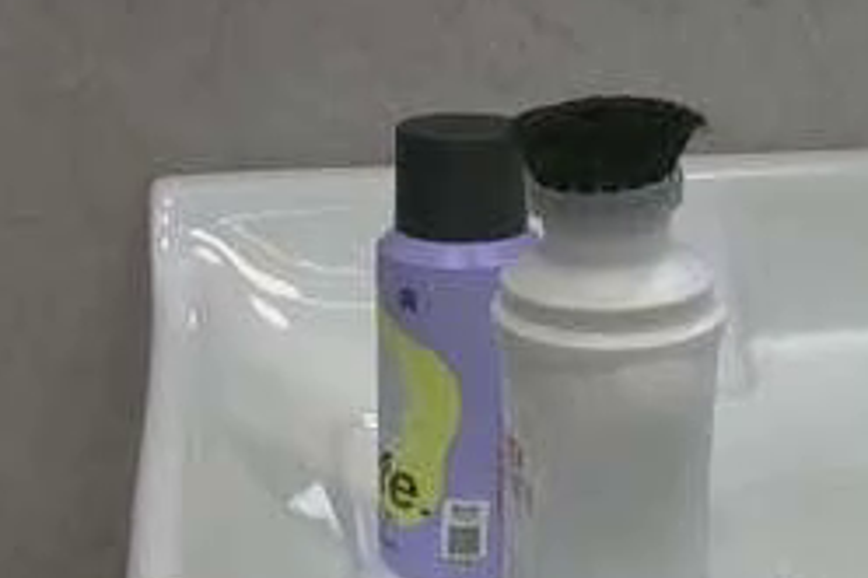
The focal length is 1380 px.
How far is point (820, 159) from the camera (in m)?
0.53
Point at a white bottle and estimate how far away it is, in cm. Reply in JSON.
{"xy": [614, 471], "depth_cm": 22.9}
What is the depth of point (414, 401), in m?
0.35
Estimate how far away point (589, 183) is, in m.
0.22
